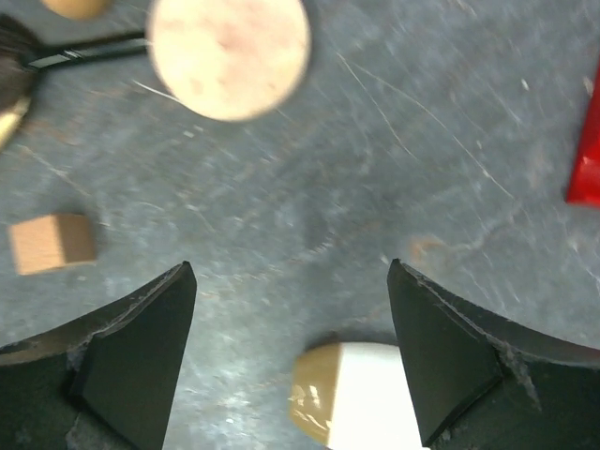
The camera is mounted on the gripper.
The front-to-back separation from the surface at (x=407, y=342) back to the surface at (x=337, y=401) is 8.2 centimetres.
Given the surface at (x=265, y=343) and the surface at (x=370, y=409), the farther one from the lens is the surface at (x=265, y=343).
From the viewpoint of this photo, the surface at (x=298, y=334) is 23.6 centimetres away.
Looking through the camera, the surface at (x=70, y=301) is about 25.7 centimetres away.
